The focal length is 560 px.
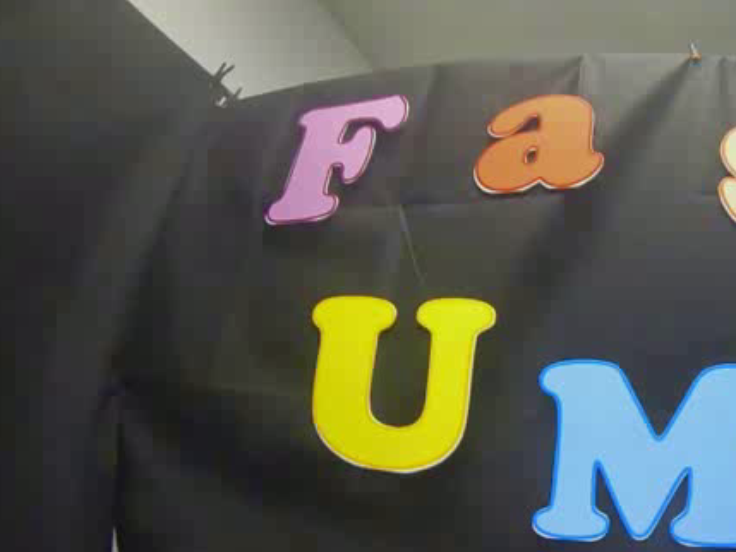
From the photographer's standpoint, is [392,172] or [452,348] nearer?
[452,348]

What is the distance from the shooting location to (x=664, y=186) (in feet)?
2.600

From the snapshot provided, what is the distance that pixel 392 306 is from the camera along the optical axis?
0.908 m

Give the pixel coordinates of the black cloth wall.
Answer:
[9,424]

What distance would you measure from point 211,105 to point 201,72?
0.109 m

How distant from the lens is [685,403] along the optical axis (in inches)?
25.12

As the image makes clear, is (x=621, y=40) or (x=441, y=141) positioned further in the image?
(x=621, y=40)

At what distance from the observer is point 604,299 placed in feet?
2.474

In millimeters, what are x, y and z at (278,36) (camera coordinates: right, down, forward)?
(-482, -1128, 2157)

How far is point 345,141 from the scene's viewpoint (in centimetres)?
112.0

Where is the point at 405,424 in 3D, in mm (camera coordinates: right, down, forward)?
(50, 251, 818)

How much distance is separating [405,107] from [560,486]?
2.810 feet

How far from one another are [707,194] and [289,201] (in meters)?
0.754

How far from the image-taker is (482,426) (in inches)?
30.11

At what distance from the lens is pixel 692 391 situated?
25.19 inches

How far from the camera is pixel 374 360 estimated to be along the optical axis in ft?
2.891

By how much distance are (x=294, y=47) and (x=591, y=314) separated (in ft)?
6.693
